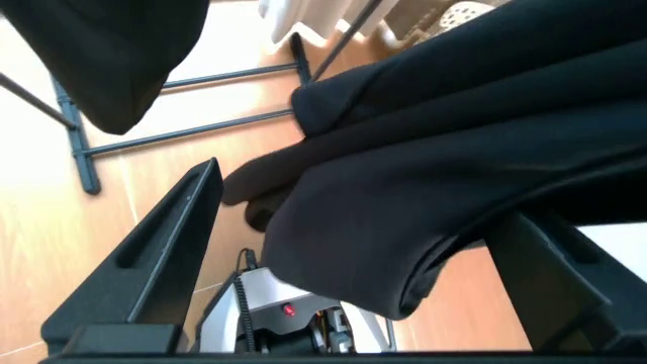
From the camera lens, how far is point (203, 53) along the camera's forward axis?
112.6 centimetres

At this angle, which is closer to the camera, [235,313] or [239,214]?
[235,313]

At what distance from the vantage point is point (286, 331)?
2.883 feet

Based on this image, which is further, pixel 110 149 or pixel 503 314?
pixel 503 314

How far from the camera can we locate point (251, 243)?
3.675ft

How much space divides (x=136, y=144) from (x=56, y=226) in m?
0.330

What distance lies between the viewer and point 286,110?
1.193 meters

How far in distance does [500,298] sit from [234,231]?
1.178 metres

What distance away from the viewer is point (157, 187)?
1053mm

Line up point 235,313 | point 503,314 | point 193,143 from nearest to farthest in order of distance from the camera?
1. point 235,313
2. point 193,143
3. point 503,314

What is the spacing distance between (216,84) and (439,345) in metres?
1.311

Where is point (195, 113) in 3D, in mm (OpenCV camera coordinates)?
(-425, -225, 1099)

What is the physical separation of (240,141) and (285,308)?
57.8 centimetres

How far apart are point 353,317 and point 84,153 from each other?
931mm

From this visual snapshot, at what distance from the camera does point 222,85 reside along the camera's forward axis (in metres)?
1.137

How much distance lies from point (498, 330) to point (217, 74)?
1.545 metres

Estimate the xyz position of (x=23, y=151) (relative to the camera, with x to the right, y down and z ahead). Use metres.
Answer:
(-0.878, -0.087, 0.957)

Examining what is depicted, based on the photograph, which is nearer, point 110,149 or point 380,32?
point 110,149

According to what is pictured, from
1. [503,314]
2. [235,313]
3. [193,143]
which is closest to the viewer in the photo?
[235,313]

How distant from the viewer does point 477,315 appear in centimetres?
139.8

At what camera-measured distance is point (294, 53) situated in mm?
1238

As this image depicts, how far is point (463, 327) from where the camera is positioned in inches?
54.00

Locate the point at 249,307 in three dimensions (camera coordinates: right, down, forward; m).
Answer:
(-0.190, 0.326, 0.847)
